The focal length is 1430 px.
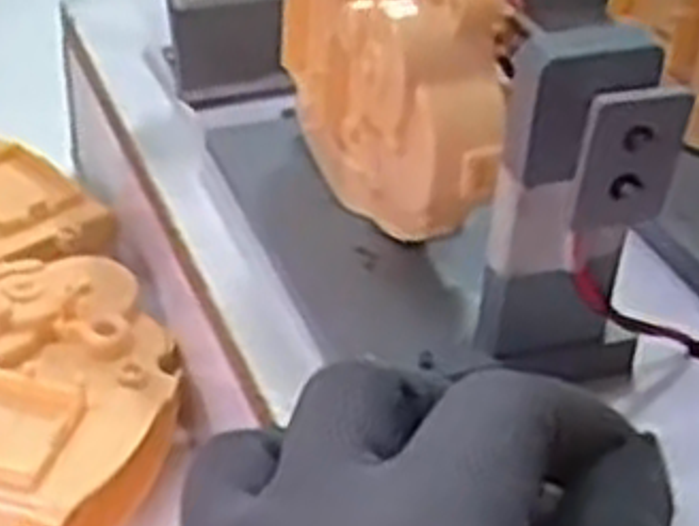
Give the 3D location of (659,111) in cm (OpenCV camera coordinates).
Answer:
(5.8, -2.8, 28.3)

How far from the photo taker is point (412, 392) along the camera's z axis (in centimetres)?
27.9

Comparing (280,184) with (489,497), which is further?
(280,184)

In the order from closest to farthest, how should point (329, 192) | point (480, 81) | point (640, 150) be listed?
point (640, 150) → point (480, 81) → point (329, 192)

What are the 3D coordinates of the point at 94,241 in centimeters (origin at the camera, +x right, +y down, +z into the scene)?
(-8.3, -0.7, 46.3)

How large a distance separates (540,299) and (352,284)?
52mm

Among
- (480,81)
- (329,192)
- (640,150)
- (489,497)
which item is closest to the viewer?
(489,497)

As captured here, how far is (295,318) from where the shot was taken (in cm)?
35.0

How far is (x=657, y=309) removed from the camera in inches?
14.13

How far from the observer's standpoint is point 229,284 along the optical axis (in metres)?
0.368

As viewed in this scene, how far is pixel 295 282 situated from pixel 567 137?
8.9 cm

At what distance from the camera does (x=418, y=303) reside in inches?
13.80

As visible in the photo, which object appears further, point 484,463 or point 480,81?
point 480,81

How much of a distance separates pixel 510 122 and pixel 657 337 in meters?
0.072

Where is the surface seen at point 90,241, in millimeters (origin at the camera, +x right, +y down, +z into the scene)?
(-84, -7, 461)

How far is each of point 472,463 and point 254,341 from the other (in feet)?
0.337

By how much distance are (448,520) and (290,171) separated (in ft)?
0.559

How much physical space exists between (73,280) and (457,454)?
19.5 centimetres

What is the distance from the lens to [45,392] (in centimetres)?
38.1

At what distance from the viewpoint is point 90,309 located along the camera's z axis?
410 millimetres

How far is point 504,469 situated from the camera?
0.829ft

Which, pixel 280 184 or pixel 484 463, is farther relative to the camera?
pixel 280 184

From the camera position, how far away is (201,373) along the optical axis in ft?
1.309
